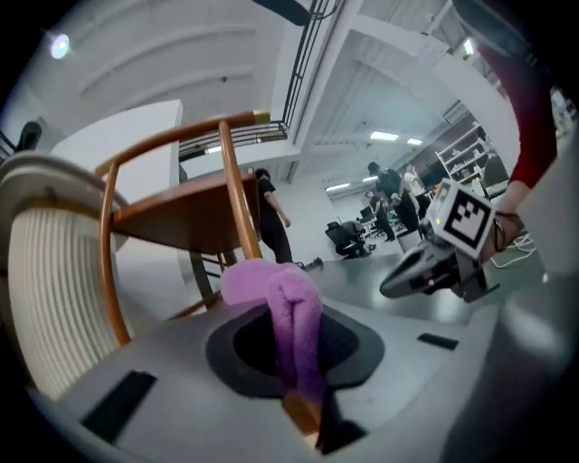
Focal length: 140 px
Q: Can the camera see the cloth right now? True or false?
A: true
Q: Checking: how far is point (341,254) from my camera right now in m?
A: roughly 2.8 m
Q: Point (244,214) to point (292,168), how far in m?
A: roughly 3.3 m
